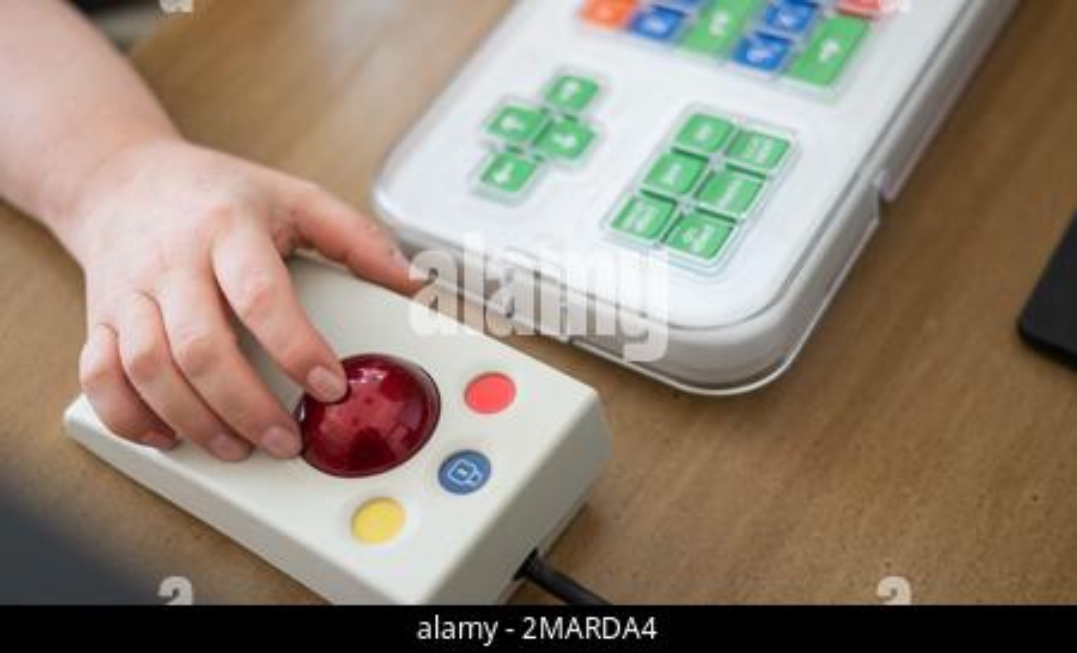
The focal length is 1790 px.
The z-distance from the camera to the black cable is 23.5 inches.
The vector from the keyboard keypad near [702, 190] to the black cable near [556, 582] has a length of 6.3 inches.
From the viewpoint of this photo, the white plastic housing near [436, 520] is 22.5 inches away.
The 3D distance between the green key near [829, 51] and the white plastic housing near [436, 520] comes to 9.8 inches.
